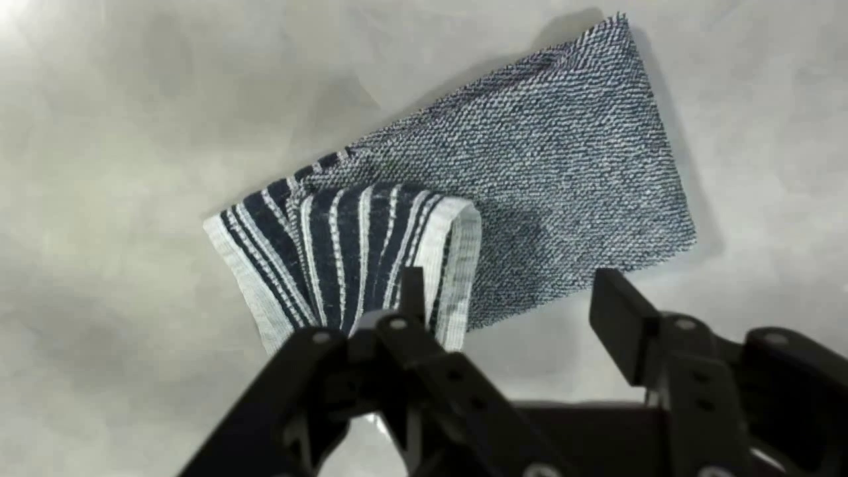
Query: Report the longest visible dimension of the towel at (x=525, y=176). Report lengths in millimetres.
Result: 321
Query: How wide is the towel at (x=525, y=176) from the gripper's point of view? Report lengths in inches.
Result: 6.4
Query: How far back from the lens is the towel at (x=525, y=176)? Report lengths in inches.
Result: 13.3
